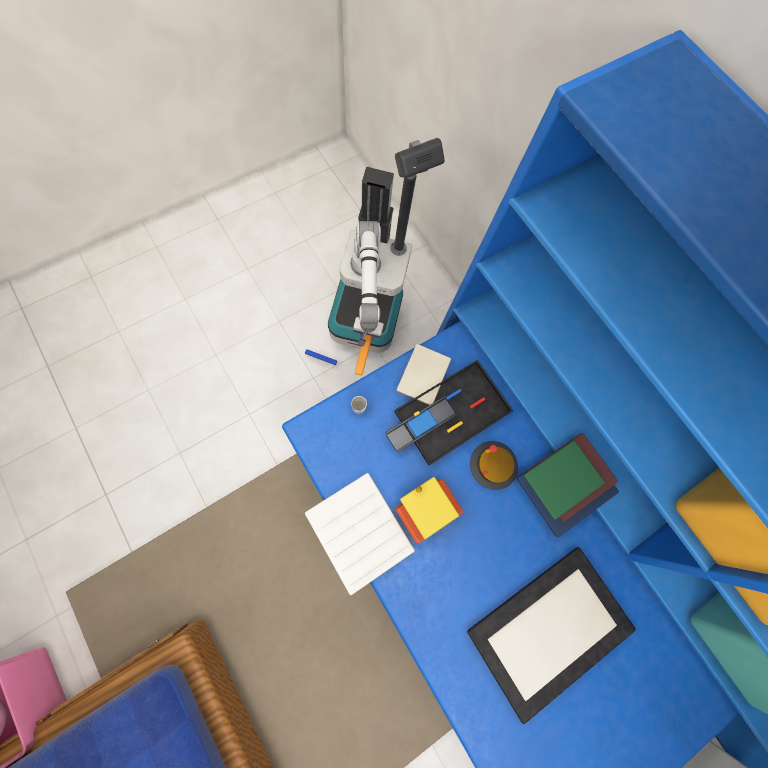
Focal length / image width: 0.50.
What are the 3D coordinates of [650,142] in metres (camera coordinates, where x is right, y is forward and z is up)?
(0.658, 0.998, 0.596)

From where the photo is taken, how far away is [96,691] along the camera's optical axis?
2.050m

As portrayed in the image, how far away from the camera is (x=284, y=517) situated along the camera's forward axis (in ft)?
8.461

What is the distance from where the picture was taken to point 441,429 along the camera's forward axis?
2.039 meters

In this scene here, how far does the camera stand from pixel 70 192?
261.1 cm

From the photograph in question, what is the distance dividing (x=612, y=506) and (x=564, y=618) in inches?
22.37

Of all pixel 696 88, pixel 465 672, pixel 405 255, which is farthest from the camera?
pixel 405 255

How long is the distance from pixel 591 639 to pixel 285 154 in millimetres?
3765

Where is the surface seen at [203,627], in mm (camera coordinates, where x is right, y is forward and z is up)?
(-1036, 2322, -1397)

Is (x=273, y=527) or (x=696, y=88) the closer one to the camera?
(x=696, y=88)

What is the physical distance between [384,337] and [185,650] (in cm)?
208.0

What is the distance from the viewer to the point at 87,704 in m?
2.026

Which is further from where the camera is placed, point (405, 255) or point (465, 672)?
point (405, 255)

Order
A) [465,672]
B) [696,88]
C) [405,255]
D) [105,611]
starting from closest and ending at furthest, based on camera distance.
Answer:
1. [696,88]
2. [465,672]
3. [405,255]
4. [105,611]

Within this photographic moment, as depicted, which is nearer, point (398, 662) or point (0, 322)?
point (398, 662)

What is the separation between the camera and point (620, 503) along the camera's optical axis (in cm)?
197.5

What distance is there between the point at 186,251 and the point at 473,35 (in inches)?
91.70

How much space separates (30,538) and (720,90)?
3.768 m

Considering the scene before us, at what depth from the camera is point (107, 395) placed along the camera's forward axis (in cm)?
273.0

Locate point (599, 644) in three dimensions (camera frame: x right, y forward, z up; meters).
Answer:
(0.961, 1.805, -1.162)

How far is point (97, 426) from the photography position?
267.3 centimetres

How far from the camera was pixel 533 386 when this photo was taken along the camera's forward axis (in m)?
2.107

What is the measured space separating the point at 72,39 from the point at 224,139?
3.205ft
